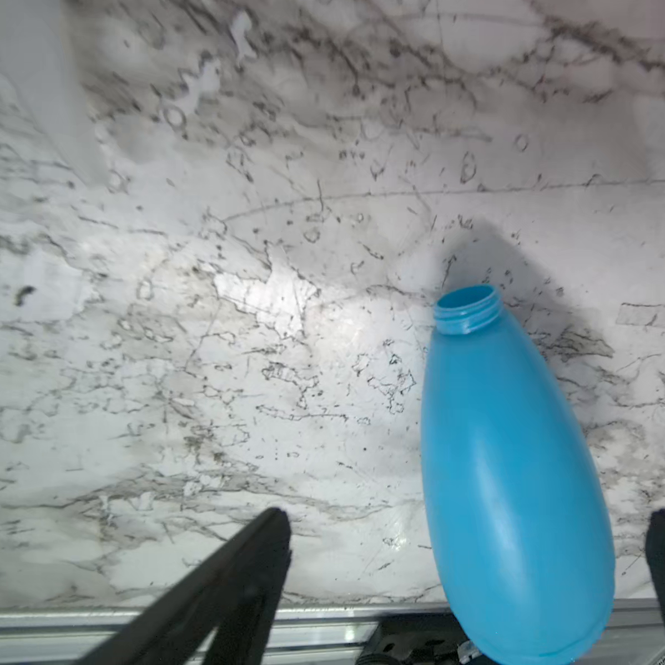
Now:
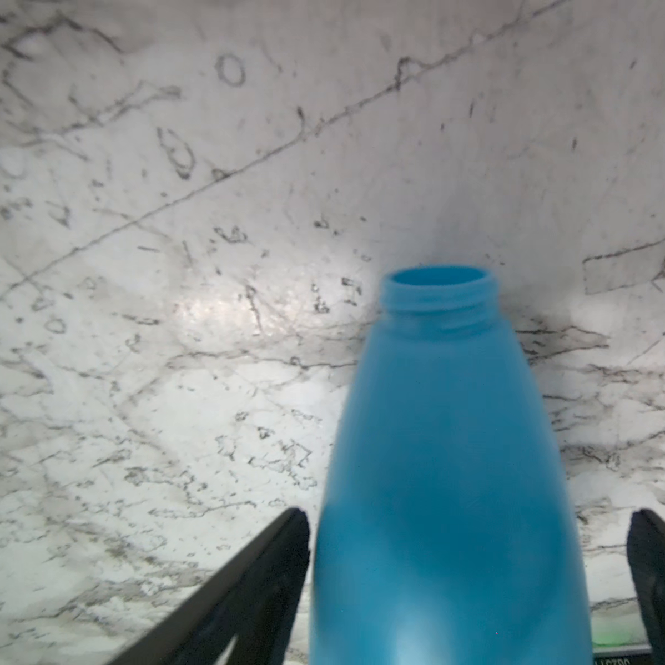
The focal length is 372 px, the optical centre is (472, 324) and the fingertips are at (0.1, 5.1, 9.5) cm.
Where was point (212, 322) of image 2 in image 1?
[418, 270]
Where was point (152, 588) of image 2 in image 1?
[195, 487]
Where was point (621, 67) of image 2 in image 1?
out of view
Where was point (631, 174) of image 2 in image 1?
[658, 267]
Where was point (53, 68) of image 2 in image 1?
[436, 98]
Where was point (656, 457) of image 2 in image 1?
[605, 439]
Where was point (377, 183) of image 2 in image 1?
[554, 225]
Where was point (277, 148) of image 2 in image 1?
[518, 188]
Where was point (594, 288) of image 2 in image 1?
[620, 320]
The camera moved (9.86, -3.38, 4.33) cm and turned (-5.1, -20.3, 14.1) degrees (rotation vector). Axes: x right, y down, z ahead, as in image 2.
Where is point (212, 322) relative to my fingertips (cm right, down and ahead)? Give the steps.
Match in image 1: (418, 270)
Lens distortion: small
Without the rotation = (418, 270) rotated by (5.1, 20.3, -14.1) degrees = (534, 234)
Shift in x = 534 − 212 = 322 px
Pixels from centre = 534 − 472 = 62 px
Depth = (focal length × move right − pixels from centre × move ahead) ÷ shift = (372 × 9.86 − 62 × 4.33) ÷ 322 = (3667.92 − 268.46) ÷ 322 = 3399.46 ÷ 322 = 10.6 cm
Right of the camera = (x − centre x) × depth ÷ focal length = (212 − 472) × 10.6 ÷ 372 = -7.4 cm
Down from the camera = (y − centre y) × depth ÷ focal length = (322 − 324) × 10.6 ÷ 372 = -0.1 cm
From the fingertips = (right, down, depth) − fingertips = (-7.4, -0.1, 10.6) − (0.1, 5.1, 9.5) = (-7.5, -5.2, 1.1) cm
Would the fingertips close on that exact spot? no
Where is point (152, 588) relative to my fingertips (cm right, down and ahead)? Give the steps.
Match in image 1: (195, 487)
Lens distortion: small
Without the rotation = (195, 487) rotated by (5.1, 20.3, -14.1) degrees = (401, 465)
Shift in x = 401 − 152 = 249 px
Pixels from centre = 401 − 472 = -71 px
Depth = (focal length × move right − pixels from centre × move ahead) ÷ shift = (372 × 9.86 − (-71) × 4.33) ÷ 249 = (3667.92 − (-307.43)) ÷ 249 = 3975.35 ÷ 249 = 16.0 cm
Right of the camera ≈ -13.7 cm
Down from the camera ≈ 10.6 cm
From the fingertips = (right, down, depth) − fingertips = (-13.7, 10.6, 16.0) − (0.1, 5.1, 9.5) = (-13.8, 5.5, 6.5) cm
Would the fingertips close on that exact spot? no
